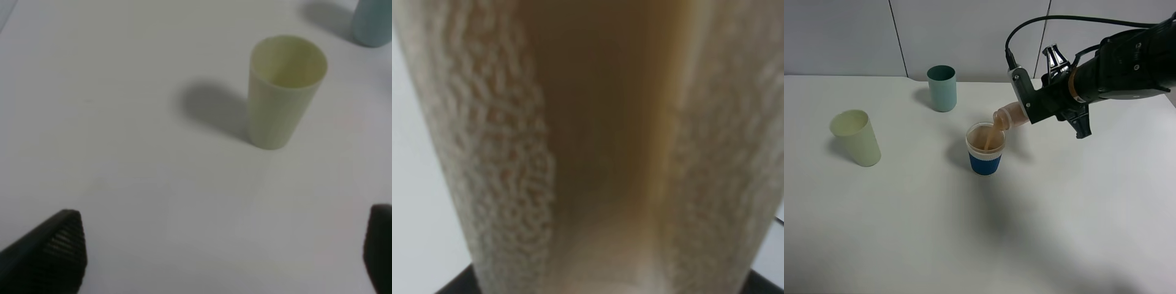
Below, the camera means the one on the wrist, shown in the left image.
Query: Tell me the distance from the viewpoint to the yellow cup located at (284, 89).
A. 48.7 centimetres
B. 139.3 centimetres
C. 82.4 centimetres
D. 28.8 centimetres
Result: D. 28.8 centimetres
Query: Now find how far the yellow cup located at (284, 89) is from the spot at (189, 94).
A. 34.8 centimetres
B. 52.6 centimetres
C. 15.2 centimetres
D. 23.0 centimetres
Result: C. 15.2 centimetres
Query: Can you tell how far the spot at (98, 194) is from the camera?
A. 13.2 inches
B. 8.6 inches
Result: A. 13.2 inches
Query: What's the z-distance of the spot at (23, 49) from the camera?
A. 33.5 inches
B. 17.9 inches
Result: B. 17.9 inches
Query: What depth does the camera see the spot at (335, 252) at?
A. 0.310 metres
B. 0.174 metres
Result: A. 0.310 metres
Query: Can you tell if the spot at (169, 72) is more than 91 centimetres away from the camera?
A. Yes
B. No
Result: B. No
